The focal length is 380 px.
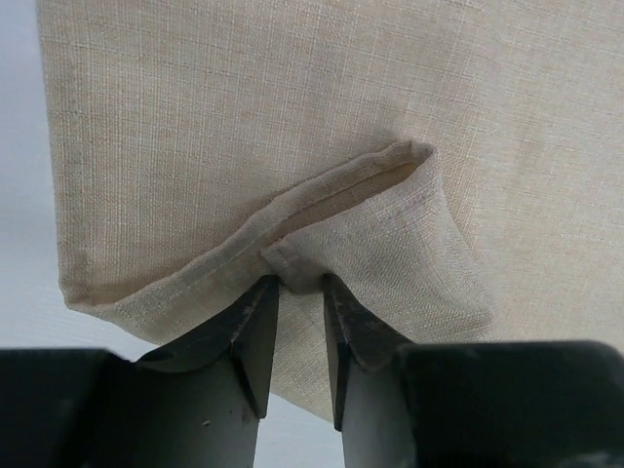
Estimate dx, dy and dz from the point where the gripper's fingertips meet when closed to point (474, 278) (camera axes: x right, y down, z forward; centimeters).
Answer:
(7.1, 0.0, 0.6)

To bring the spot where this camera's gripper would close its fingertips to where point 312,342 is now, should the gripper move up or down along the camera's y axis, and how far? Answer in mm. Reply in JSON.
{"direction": "down", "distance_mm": 26}

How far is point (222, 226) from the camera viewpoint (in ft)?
0.438

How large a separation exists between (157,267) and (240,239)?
32mm

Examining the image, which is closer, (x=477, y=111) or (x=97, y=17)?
(x=97, y=17)

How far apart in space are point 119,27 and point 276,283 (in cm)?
9.4

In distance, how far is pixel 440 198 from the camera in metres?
0.135

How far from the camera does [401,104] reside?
0.130 meters

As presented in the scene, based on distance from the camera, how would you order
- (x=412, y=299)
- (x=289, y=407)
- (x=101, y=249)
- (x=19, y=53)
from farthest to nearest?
(x=289, y=407), (x=412, y=299), (x=101, y=249), (x=19, y=53)

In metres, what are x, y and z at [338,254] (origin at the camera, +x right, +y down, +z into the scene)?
(0.009, 0.006, 0.138)

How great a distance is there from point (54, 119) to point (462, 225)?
144 mm

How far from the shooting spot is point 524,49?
0.130 m

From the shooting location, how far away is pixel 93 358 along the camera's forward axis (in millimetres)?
35

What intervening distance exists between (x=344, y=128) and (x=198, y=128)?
0.048 metres

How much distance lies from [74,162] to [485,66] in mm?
139

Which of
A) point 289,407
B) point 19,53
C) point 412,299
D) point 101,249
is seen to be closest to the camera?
point 19,53

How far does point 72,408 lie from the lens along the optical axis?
0.032 meters

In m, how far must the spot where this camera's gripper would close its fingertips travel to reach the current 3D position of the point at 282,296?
0.009

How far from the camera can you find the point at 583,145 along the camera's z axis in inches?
5.81

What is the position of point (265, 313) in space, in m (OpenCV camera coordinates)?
(-0.015, 0.023, 0.119)

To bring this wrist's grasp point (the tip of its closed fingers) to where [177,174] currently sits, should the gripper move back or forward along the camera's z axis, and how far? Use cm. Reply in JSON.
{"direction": "back", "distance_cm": 2.5}

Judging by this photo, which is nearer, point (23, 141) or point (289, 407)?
point (23, 141)

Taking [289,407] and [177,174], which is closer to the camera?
[177,174]

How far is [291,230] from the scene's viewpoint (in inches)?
5.32

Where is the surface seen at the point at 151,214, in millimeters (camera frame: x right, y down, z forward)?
(-55, -9, 128)

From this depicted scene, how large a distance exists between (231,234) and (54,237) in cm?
5.9

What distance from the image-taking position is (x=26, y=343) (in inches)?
5.64
